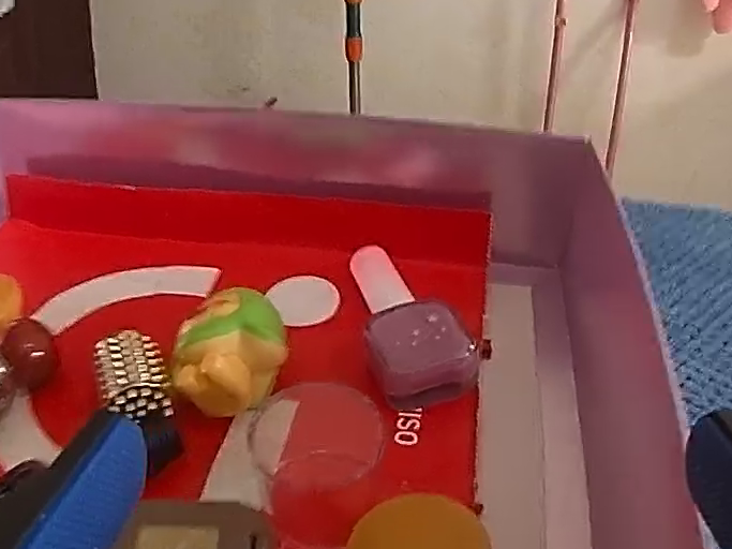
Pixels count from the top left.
After a quarter turn counterclockwise, is the purple square nail-polish bottle seen at (420, 346) above or below the green-hooded figurine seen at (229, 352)? Format: JSON
Answer:
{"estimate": "above"}
Would shifting the green-hooded figurine a little to the right in the picture bring it closer to the purple square nail-polish bottle seen at (420, 346) there? Format: JSON
Answer:
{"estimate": "yes"}
